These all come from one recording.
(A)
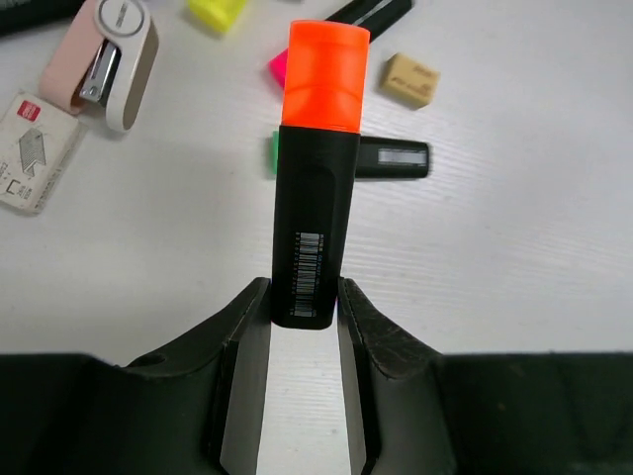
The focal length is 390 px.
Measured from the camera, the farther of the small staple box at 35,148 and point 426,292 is point 426,292.
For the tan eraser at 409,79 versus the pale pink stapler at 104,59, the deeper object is the tan eraser.
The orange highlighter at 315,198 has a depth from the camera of 13.0 cm.
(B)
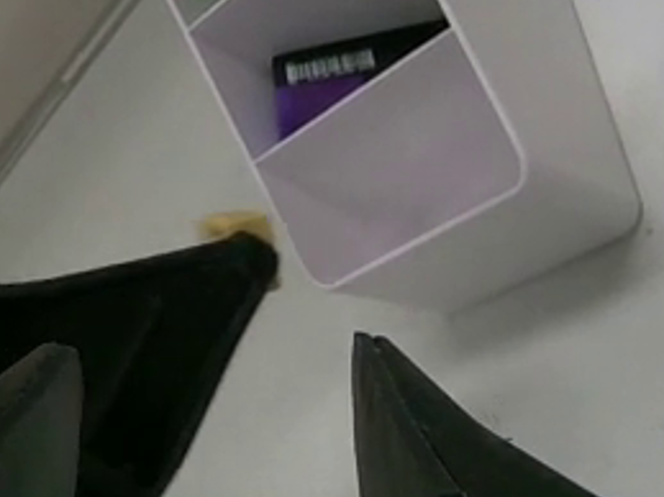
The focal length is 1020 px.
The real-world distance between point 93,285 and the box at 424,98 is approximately 13.8 cm.
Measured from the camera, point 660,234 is 34.7 cm away.
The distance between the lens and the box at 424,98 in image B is 33.3 cm.
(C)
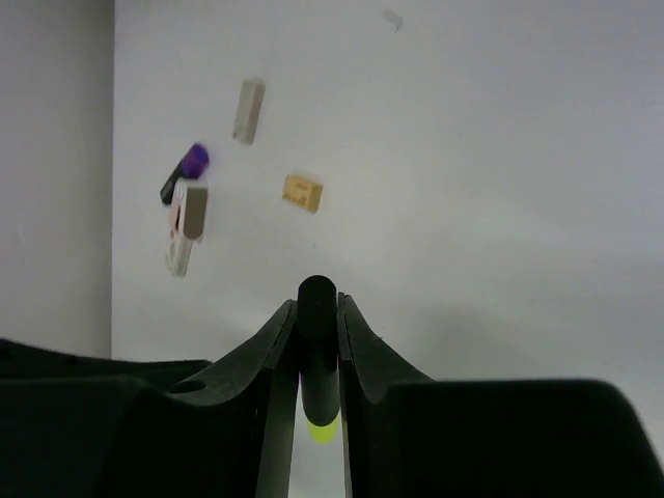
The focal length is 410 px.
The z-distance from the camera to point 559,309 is 21.8 cm.
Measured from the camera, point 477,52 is 23.7 cm away.
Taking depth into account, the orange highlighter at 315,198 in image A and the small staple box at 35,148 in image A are 15.8 cm apart.
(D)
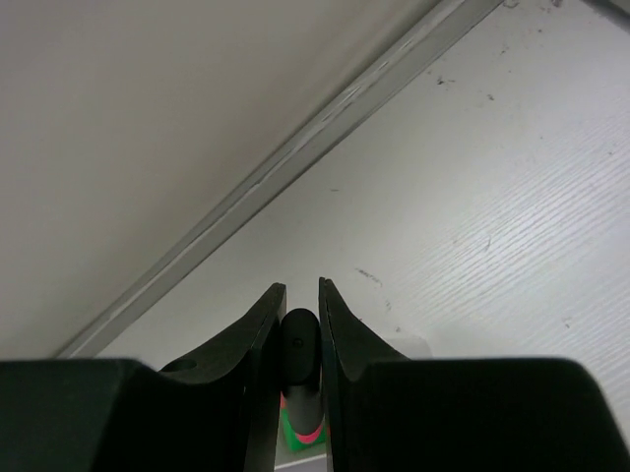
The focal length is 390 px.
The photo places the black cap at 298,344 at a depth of 10.8 cm.
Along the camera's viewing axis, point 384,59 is 36.9 cm out.
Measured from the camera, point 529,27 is 30.9 cm away.
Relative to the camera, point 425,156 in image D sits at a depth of 32.8 cm.
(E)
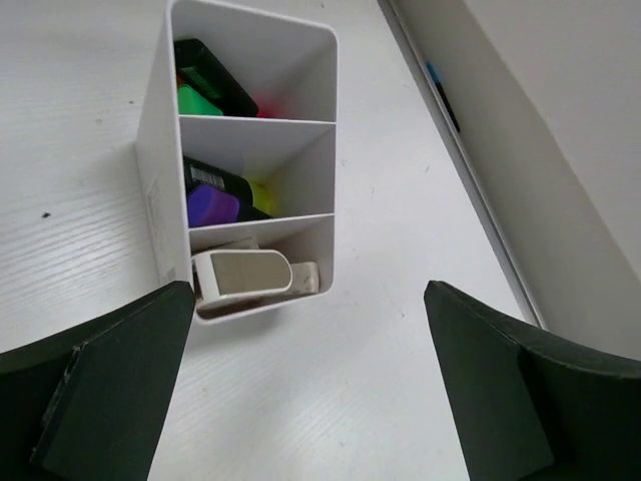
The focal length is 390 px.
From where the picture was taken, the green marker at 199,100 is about 21.0 cm away.
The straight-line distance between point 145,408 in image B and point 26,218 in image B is 45.0 cm.
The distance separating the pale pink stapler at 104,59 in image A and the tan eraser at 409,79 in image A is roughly 17.5 cm.
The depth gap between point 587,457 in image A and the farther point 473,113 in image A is 24.4 cm.
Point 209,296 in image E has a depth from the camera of 20.4 cm.
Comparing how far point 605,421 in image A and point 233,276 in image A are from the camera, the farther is point 233,276 in image A.
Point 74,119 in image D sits 26.2 cm from the camera.
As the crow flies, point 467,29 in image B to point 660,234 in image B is 10.1 cm.
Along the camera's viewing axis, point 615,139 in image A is 30.8 cm out.
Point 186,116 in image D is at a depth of 31.2 cm.
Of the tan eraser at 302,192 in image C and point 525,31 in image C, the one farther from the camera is the tan eraser at 302,192 in image C.
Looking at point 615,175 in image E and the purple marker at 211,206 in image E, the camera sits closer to the purple marker at 211,206 in image E.
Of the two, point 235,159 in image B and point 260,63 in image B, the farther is point 235,159 in image B.
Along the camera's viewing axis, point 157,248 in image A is 22.5 cm out.
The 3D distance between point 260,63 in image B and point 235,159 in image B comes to 13.6 cm.
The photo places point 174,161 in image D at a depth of 34.7 cm.
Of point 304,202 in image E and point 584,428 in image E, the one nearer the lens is point 584,428 in image E.
